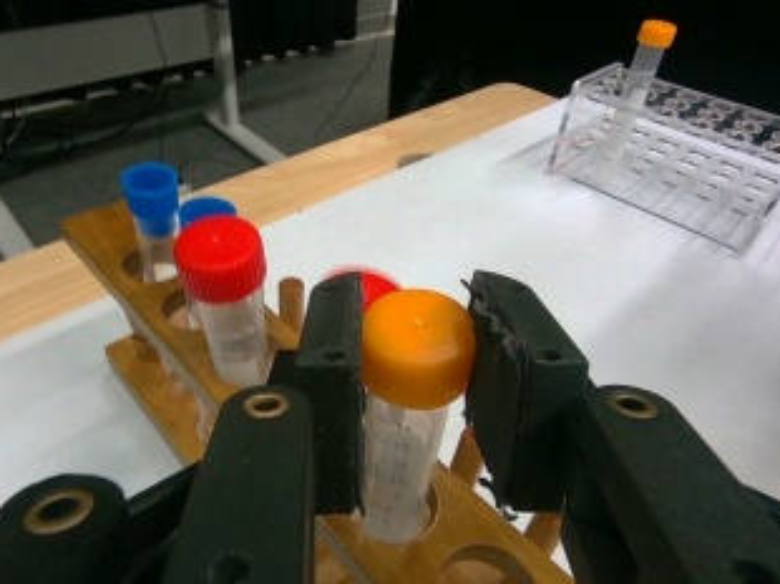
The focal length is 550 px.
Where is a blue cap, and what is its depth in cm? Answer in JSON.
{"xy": [147, 179], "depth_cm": 16.7}
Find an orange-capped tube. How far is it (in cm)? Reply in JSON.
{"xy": [418, 341], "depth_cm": 9.1}
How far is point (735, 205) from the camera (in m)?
0.362
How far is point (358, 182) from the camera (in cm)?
45.5
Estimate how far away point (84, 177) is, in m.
1.575
